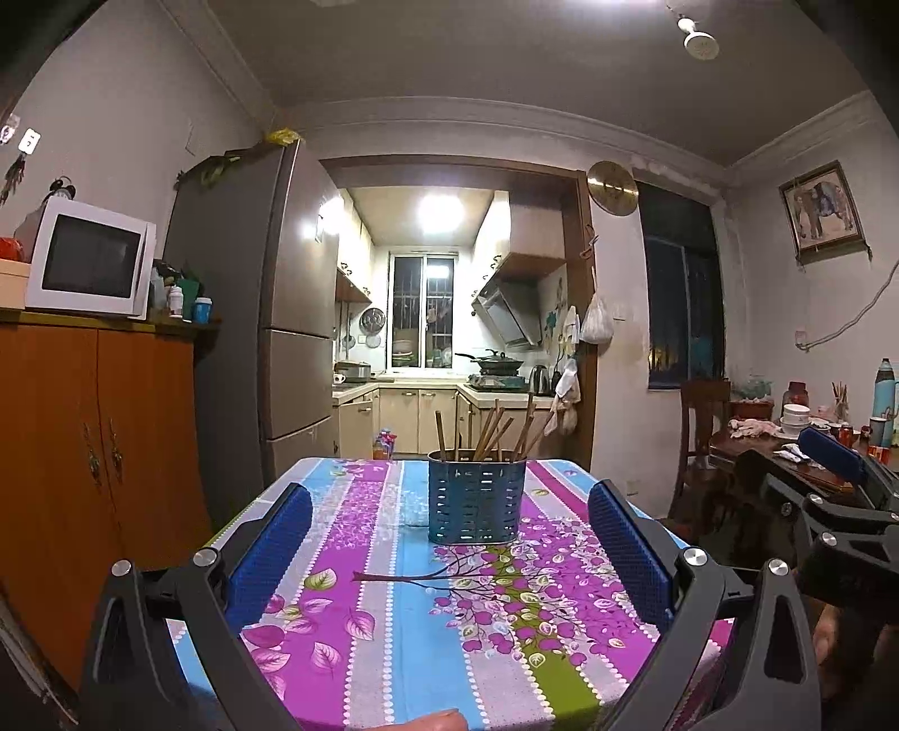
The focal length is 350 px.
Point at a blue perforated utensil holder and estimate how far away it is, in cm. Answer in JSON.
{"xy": [477, 497], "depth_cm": 49.6}
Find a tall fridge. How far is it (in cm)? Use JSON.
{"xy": [269, 337], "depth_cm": 96.2}
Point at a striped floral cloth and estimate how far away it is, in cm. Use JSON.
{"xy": [393, 618], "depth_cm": 32.2}
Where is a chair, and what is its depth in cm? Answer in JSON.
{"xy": [702, 427], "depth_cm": 171.1}
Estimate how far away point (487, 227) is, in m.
2.703
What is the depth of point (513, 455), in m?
0.526
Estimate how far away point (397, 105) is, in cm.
152.0
